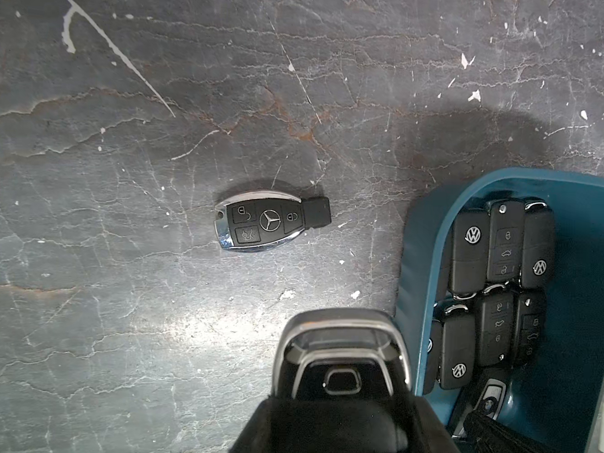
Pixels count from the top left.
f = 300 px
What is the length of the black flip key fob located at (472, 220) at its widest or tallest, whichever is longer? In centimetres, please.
close to 6.2 centimetres

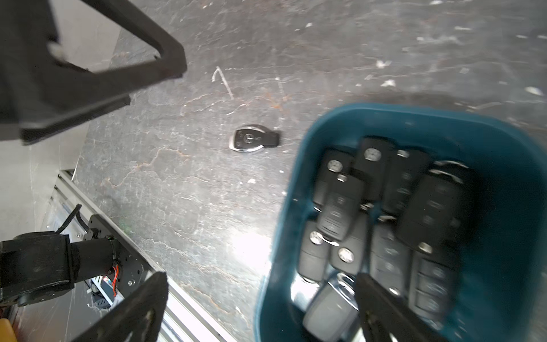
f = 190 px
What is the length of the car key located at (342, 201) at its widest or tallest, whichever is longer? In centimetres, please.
close to 6.2 centimetres

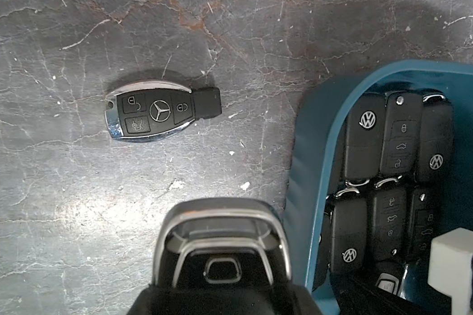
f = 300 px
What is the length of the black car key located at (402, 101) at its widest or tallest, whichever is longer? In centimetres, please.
close to 6.2 centimetres

